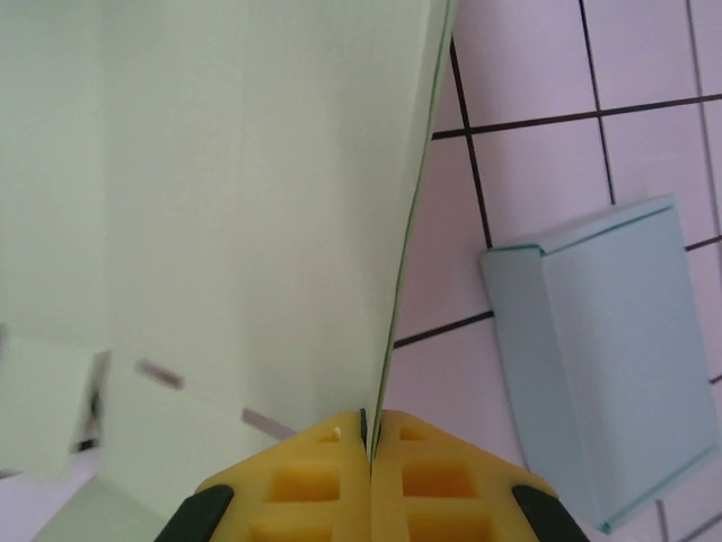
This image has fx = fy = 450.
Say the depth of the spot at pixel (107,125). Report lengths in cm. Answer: approx. 15.8 centimetres
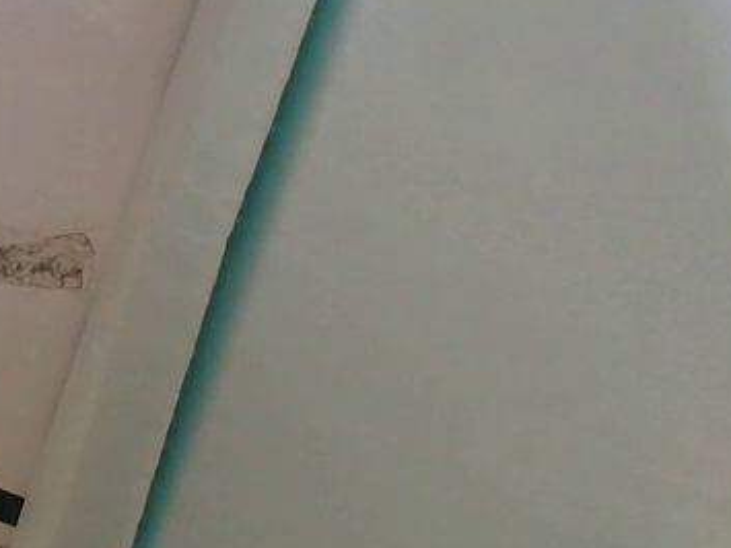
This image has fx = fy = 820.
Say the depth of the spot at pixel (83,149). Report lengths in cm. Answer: approx. 9.9 centimetres
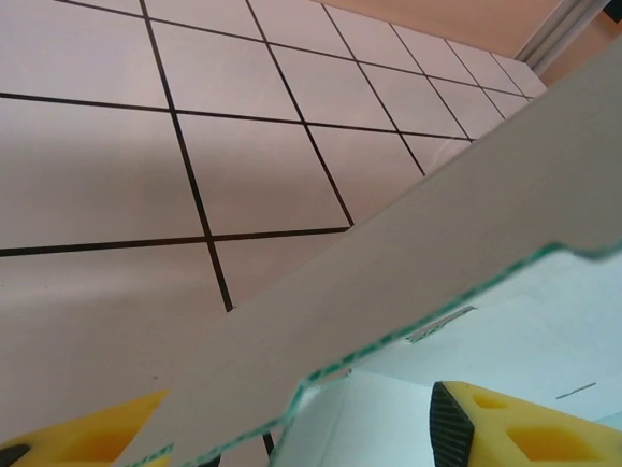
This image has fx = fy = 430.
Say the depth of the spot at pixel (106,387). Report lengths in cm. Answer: approx. 17.1 centimetres
